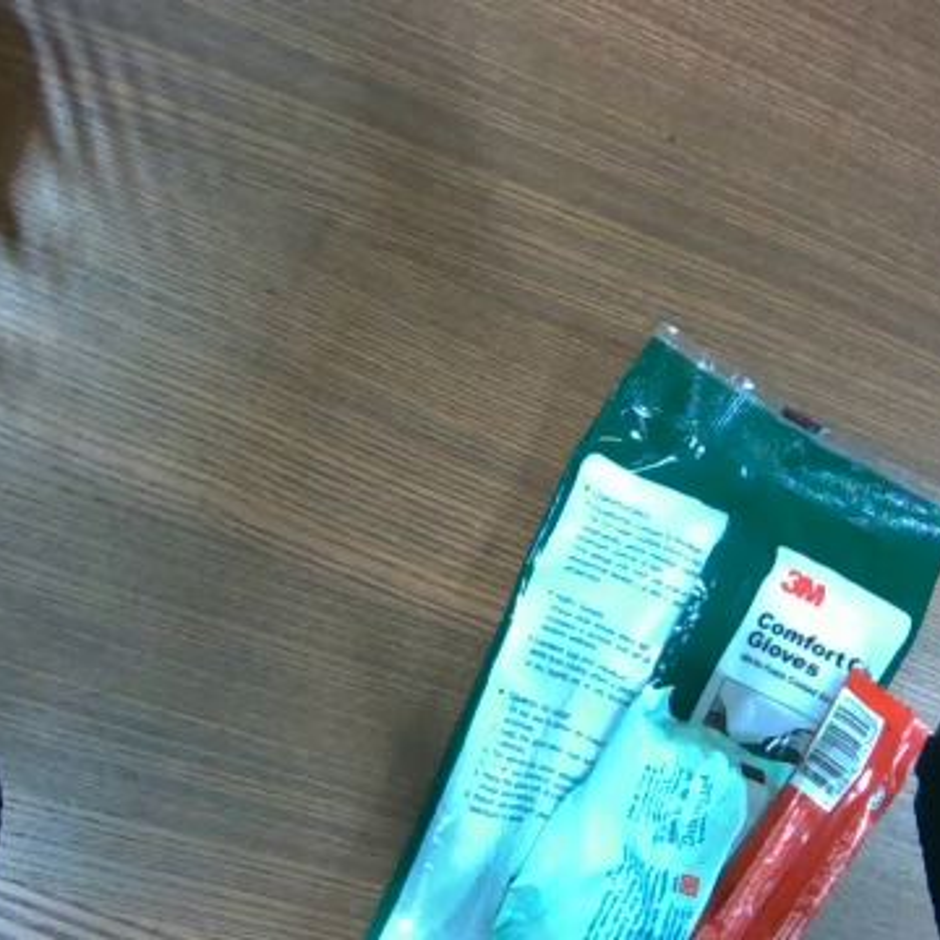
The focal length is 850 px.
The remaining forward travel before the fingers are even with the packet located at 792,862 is 9.4 cm.
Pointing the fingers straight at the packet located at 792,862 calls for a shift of 8.9 cm to the right and 13.1 cm down.
